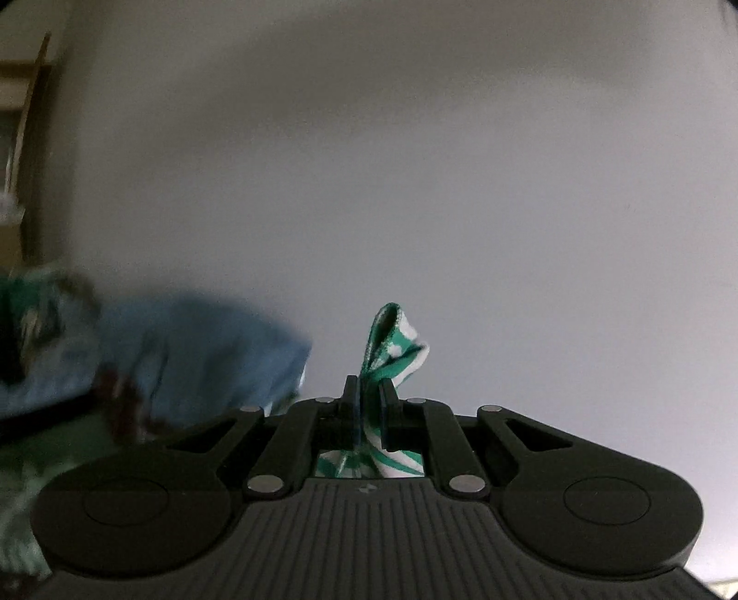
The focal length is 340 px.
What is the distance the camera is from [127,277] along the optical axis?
0.66 meters

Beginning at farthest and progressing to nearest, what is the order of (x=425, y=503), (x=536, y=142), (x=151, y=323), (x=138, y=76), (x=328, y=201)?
1. (x=138, y=76)
2. (x=328, y=201)
3. (x=151, y=323)
4. (x=536, y=142)
5. (x=425, y=503)

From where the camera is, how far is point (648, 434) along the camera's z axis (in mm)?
303

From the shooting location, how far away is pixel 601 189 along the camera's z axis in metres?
0.29

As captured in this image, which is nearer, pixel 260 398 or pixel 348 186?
pixel 260 398

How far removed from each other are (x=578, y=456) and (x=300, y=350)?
39.3 centimetres

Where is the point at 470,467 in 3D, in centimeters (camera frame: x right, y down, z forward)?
(2.1, 3.5, 6.6)

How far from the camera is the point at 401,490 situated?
0.06m

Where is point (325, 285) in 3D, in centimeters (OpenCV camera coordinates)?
(-6.1, -2.5, 46.3)

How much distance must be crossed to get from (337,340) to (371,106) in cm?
31.4

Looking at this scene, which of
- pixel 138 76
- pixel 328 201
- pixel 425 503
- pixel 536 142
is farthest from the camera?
pixel 138 76

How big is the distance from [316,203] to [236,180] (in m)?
0.16

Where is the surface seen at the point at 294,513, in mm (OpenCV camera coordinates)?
(-14, 39, 54)

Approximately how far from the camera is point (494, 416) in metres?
0.09

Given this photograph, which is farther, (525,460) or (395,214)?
(395,214)

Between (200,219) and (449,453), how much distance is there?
585 mm

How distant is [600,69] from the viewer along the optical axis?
0.26 meters

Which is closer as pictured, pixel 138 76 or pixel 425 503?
pixel 425 503

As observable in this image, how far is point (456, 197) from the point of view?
36.6cm

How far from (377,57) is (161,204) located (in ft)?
1.58

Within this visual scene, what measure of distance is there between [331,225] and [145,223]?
1.492 ft

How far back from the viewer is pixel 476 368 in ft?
1.29

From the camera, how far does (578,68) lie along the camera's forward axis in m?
0.27
